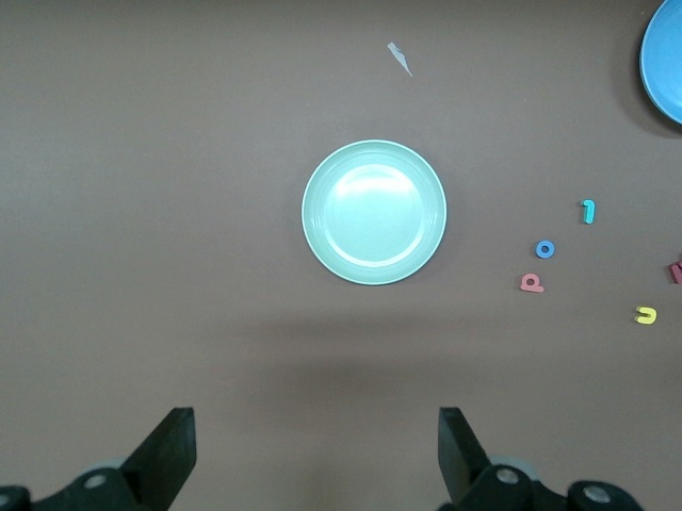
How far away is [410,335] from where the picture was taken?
1.976 feet

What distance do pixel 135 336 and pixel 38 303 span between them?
15.8 cm

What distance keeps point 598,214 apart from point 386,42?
380mm

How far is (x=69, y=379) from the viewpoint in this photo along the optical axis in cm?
63.4

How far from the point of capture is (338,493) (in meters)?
0.630

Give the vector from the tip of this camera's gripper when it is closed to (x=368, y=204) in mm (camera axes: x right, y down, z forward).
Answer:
(44, -140, 416)

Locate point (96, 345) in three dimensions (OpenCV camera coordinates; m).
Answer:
(-0.379, 0.130, 0.626)

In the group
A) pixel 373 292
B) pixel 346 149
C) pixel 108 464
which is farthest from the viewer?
pixel 108 464

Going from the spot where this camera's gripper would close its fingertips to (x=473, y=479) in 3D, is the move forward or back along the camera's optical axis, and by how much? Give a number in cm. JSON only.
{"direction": "back", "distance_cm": 5.2}

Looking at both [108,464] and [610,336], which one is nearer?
[610,336]

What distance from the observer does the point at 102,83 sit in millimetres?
588

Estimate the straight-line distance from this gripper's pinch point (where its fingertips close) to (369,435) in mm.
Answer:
500

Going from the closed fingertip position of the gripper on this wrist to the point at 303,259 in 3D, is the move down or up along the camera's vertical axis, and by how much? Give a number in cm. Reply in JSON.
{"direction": "up", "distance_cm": 6.4}

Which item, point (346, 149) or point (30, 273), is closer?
point (346, 149)

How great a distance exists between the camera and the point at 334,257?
581mm

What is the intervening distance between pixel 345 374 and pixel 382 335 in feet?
0.260

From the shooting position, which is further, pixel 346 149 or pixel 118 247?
pixel 118 247

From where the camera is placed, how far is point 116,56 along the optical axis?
1.915 feet

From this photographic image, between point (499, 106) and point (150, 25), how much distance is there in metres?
0.501

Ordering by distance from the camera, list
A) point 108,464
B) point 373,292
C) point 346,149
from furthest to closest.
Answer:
point 108,464, point 373,292, point 346,149

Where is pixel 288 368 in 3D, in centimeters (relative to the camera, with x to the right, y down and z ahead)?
(-8.4, 16.2, 61.5)

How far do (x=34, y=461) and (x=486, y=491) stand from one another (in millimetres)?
803

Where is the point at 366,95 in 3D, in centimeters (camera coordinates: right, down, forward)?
(3.0, -23.0, 57.3)

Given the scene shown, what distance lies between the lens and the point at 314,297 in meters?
0.603

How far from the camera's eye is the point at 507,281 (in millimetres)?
588

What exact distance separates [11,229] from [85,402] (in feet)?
0.941

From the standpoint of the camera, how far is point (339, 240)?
23.05 inches
